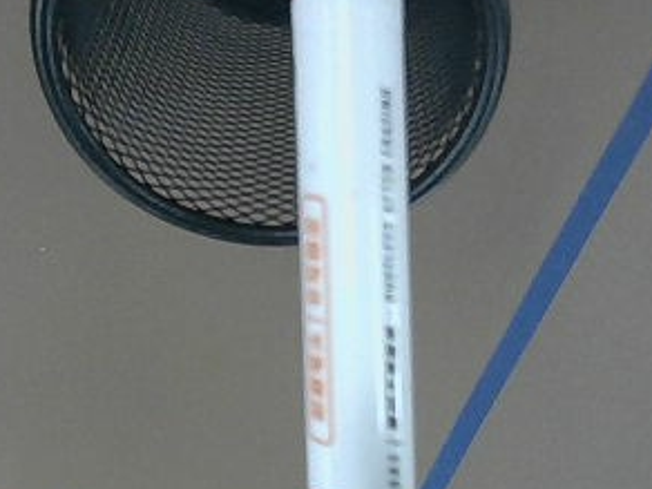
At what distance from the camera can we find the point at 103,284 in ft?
1.250

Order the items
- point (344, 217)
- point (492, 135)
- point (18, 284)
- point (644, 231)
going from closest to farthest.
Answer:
point (344, 217) → point (492, 135) → point (644, 231) → point (18, 284)

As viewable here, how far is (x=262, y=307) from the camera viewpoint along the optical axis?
0.385 meters

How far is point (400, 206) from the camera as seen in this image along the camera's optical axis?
0.134 m

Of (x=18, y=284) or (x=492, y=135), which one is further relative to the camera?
(x=18, y=284)

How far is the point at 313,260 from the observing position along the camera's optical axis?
0.435 feet

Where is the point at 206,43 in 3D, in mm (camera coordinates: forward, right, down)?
(262, -30, -51)

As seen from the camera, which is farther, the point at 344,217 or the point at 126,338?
the point at 126,338

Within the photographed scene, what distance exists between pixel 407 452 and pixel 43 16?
0.368 ft

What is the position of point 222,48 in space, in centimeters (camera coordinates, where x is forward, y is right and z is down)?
(26.4, -2.6, -5.0)

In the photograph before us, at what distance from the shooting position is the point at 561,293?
0.375 metres

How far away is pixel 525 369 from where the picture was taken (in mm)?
400

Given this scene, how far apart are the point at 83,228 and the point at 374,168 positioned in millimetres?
251

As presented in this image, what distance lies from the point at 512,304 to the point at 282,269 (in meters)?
0.085

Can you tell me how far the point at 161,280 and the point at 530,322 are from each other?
0.448 ft

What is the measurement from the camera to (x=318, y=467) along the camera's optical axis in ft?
0.438

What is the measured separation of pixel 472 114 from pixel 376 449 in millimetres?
95

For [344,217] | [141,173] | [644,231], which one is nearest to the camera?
[344,217]

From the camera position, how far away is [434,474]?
0.440 m

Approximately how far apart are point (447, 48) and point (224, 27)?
0.075 meters

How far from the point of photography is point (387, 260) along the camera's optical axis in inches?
5.19

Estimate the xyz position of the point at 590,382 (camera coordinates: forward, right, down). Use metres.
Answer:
(0.404, 0.102, 0.054)

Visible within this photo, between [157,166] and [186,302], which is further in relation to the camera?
[186,302]
